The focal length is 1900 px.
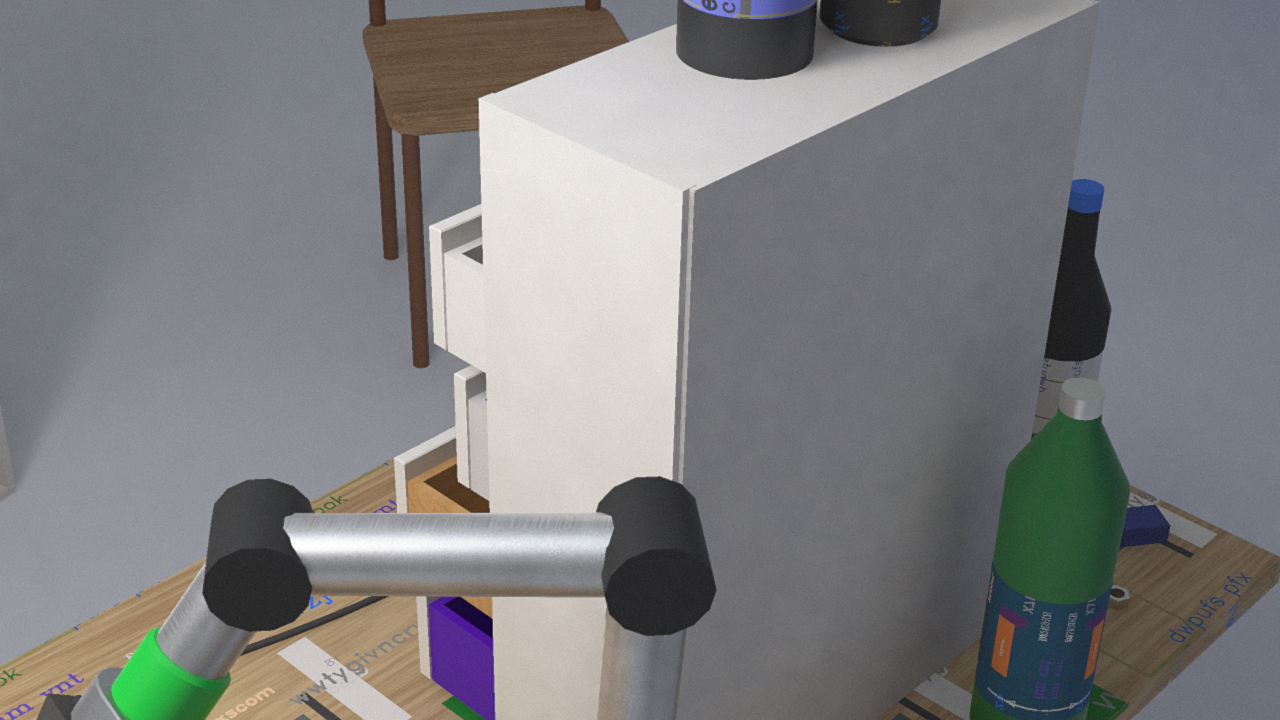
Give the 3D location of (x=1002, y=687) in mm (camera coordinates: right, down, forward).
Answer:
(272, 246, 1424)

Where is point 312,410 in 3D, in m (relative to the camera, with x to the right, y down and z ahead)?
(-0.532, 0.082, 3.079)

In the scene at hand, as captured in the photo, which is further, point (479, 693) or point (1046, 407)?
point (1046, 407)

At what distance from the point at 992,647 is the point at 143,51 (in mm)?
3320

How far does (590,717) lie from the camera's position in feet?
4.312

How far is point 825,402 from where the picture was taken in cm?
123.7

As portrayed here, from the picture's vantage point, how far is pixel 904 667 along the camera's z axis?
1.484 metres

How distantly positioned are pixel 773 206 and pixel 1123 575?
0.692 meters

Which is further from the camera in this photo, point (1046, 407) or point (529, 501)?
point (1046, 407)

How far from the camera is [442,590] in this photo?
996 mm

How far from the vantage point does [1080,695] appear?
1424mm

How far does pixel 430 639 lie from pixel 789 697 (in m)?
0.293

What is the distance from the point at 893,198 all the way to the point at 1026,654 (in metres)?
0.394

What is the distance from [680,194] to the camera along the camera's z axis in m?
1.046

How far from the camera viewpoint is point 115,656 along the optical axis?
5.010ft

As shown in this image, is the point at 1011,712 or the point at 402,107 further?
the point at 402,107

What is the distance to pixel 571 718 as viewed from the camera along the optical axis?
133.2cm
